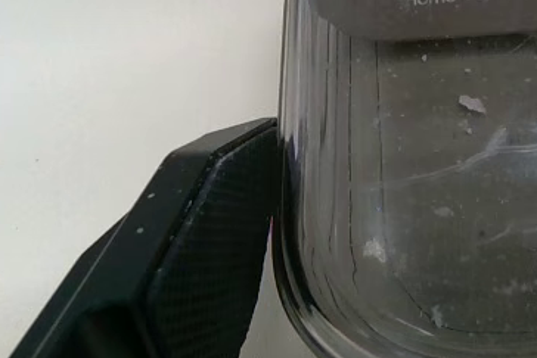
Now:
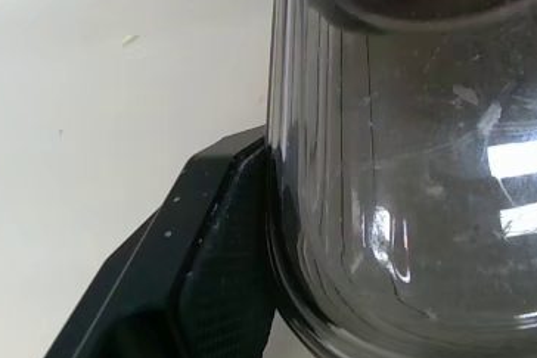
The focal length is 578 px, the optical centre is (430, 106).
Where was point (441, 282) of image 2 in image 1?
moved
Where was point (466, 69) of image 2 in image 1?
moved
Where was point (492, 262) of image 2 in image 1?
moved
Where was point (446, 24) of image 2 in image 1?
moved
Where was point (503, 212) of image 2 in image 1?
moved
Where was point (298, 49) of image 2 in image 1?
moved
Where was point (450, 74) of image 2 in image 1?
moved
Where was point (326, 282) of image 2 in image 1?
moved
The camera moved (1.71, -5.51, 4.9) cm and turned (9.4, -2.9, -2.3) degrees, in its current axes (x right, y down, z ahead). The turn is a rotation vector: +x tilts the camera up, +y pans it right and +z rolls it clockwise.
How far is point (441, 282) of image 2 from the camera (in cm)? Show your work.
Match in image 1: it moved, so can't triangulate
Depth ≈ 7.6 cm
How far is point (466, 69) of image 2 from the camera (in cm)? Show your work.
Match in image 1: it moved, so can't triangulate
Depth ≈ 8.5 cm
